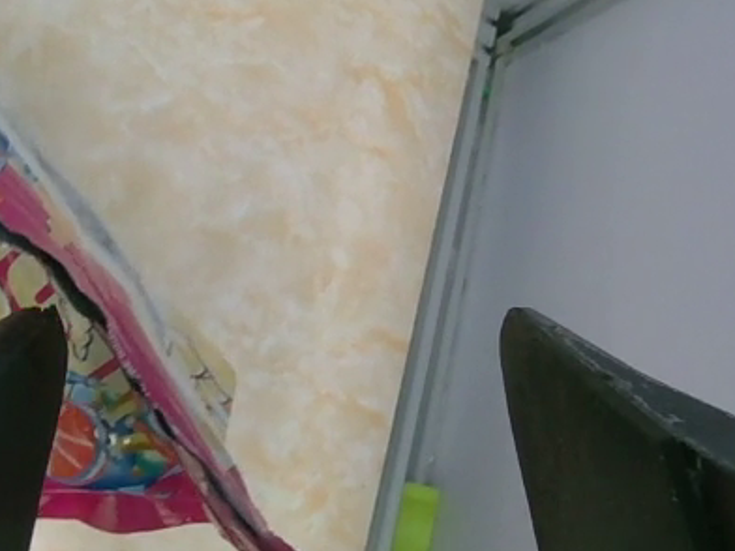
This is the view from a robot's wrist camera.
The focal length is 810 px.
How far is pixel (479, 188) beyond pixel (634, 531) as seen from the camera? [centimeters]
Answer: 55.8 cm.
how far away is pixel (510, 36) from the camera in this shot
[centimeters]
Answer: 69.7 cm.
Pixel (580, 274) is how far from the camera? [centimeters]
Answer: 55.5 cm.
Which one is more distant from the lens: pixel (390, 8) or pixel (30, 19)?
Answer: Pixel (390, 8).
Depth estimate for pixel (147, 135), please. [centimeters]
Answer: 47.0 cm.
